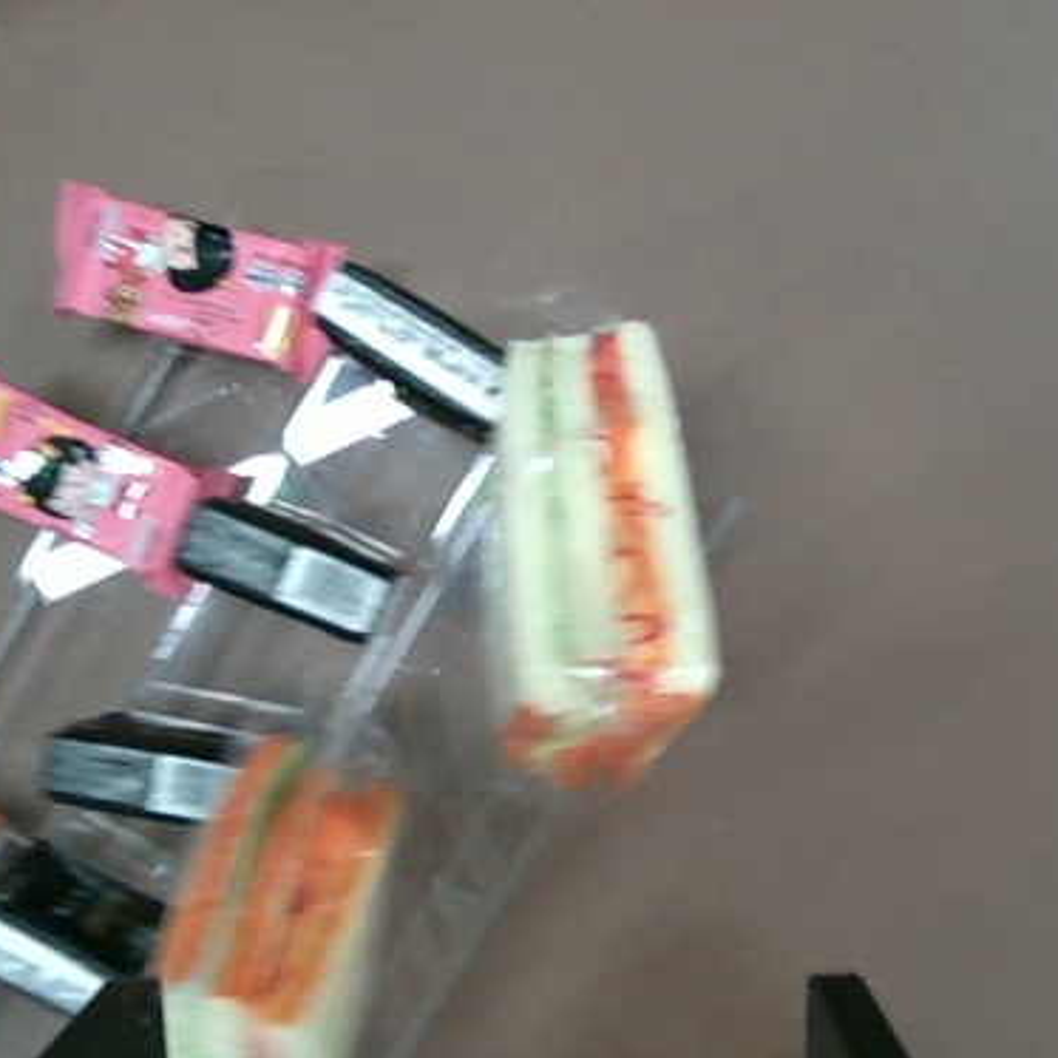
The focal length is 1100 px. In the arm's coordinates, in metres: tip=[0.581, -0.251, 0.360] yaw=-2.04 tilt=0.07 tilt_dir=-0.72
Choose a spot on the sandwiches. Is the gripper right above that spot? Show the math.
Sandwiches: at (602, 554)
Where the gripper would land: (525, 766)
Error right in the image: about 0.022 m
Error up in the image: about 0.060 m
Image right, in the arm's axes = (cos(yaw), sin(yaw)) = (cos(-2.04), sin(-2.04)) = (-0.452, -0.892)
Image up, in the arm's axes = (-sin(yaw), cos(yaw)) = (0.892, -0.452)
Move = error right * image right + error up * image up = 0.022 * (-0.452, -0.892) + 0.060 * (0.892, -0.452) = (0.044, -0.047) m
Target = tip + move = (0.581, -0.251) + (0.044, -0.047) = (0.625, -0.298) m
Distance to move = sqrt(0.044^2 + (-0.047)^2) = 0.064 m
Lined up (within 0.02 m)? 0.064 >= 0.02, so no
